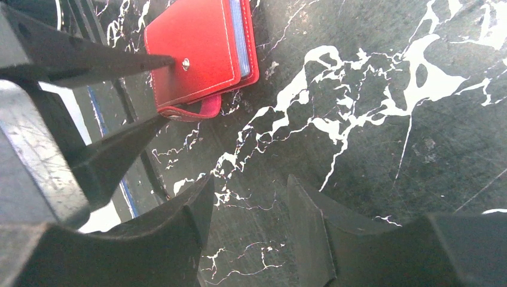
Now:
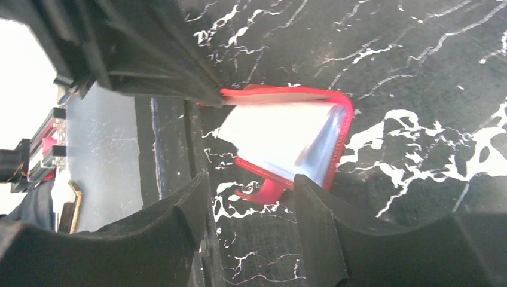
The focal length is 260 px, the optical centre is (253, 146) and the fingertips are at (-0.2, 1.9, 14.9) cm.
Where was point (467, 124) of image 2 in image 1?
[394, 41]
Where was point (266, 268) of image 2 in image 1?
[237, 263]
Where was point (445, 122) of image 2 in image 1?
[368, 47]
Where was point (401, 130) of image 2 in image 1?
[324, 72]
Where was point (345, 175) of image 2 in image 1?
[282, 143]
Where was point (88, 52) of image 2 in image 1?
out of view
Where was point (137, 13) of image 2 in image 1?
out of view
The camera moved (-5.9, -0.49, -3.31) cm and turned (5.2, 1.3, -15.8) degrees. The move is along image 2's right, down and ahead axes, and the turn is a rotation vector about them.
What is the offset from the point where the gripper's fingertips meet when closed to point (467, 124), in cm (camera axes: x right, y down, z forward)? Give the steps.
In image 1: (394, 41)
Lens distortion: small
With the camera's turn undone = (394, 41) rotated by (-5.2, -1.3, 15.8) degrees = (402, 108)
Parallax in x = 402 - 467 = -65 px
Pixels from centre = 402 - 253 = 149 px
Depth = (focal length · move right - pixels from centre · move ahead) / parallax = (260 · (-5.9) - 149 · (-3.31)) / (-65) = (-1534 - (-493.19)) / (-65) = -1040.81 / (-65) = 16.0 cm
Right of the camera ≈ 13.4 cm
Down from the camera ≈ -1.4 cm
Offset = (right, down, depth) - fingertips = (13.4, -1.4, 16.0) - (-0.2, 1.9, 14.9) = (13.6, -3.3, 1.1) cm
Between the fingers? no
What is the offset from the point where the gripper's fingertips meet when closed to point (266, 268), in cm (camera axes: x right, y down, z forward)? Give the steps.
In image 1: (237, 263)
Lens distortion: small
With the camera's turn undone = (237, 263) rotated by (-5.2, -1.3, 15.8) degrees = (194, 283)
Parallax in x = 194 - 266 = -72 px
Pixels from centre = 194 - 253 = -59 px
Depth = (focal length · move right - pixels from centre · move ahead) / parallax = (260 · (-5.9) - (-59) · (-3.31)) / (-72) = (-1534 - 195.29) / (-72) = -1729.29 / (-72) = 24.0 cm
Right of the camera = (x - centre x) · depth / focal length = (266 - 253) · 24.0 / 260 = 1.2 cm
Down from the camera = (y - centre y) · depth / focal length = (268 - 146) · 24.0 / 260 = 11.3 cm
Offset = (right, down, depth) - fingertips = (1.2, 11.3, 24.0) - (-0.2, 1.9, 14.9) = (1.4, 9.4, 9.1) cm
Between the fingers? no
